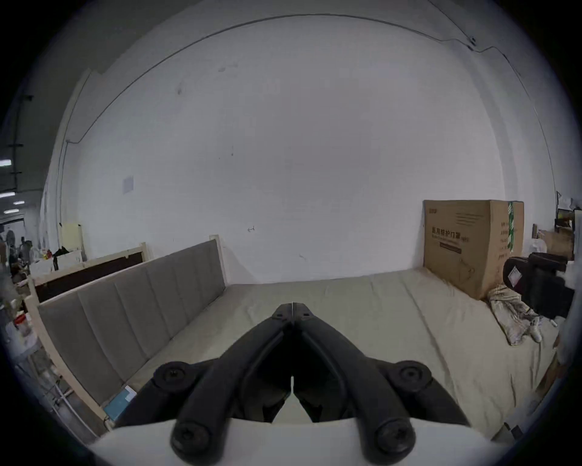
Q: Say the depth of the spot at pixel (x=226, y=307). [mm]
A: Estimated at 857 mm.
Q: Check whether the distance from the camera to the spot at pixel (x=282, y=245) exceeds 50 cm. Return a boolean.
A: True
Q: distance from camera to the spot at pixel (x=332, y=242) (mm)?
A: The spot at pixel (x=332, y=242) sits about 1107 mm away.
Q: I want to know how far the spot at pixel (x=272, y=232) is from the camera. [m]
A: The spot at pixel (x=272, y=232) sits about 1.132 m away.
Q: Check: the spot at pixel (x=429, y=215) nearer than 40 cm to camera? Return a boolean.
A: False
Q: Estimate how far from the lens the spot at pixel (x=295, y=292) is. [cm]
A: About 99.0 cm from the camera.
